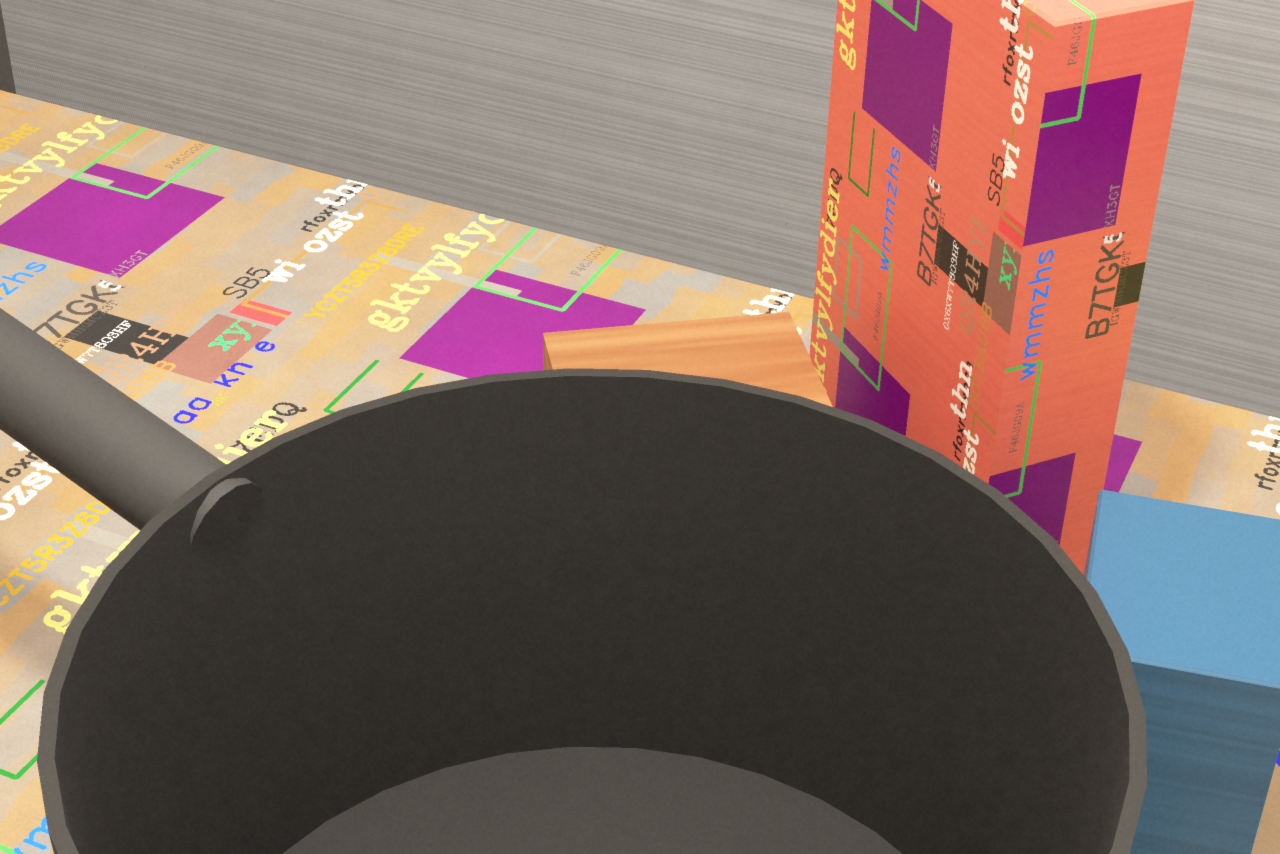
Question: the depth at point (697, 327)? Round it.
Answer: 57 cm from the camera.

Question: Please report the distance between the lens and point (130, 404). Round it.
Answer: Point (130, 404) sits about 44 cm away.

Question: Who's closer to the camera, point (1052, 583) or point (1120, 250)?
Answer: Point (1052, 583) is nearer.

Question: how far away is point (1052, 583) from point (1120, 250)
Round it.
Answer: Straight line: 12 cm.

Question: What distance separates point (443, 209) from the camera? Round it.
Answer: I'd estimate 75 cm.

Question: How far does point (28, 342) lie from the point of view of this shot? Round it.
Answer: Approximately 45 cm.

Question: Camera distance of point (957, 840)? Round it.
Answer: I'd estimate 47 cm.

Question: From point (697, 327), how far is point (443, 209)? Round it.
Answer: About 20 cm, straight-line.

